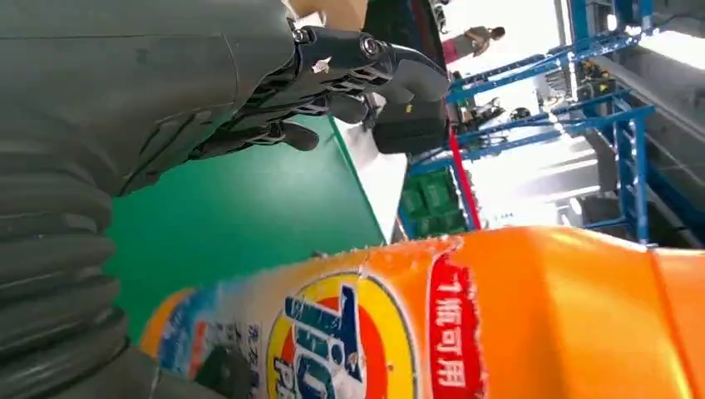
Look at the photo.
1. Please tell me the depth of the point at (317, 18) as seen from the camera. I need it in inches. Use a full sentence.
In camera coordinates, the point at (317, 18) has a depth of 29.1 in.
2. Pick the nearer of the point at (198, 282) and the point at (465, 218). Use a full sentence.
When the point at (198, 282) and the point at (465, 218) are compared by distance to the camera, the closer is the point at (198, 282).
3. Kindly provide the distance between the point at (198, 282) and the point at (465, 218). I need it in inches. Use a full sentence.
The point at (198, 282) and the point at (465, 218) sit about 81.0 in from each other.
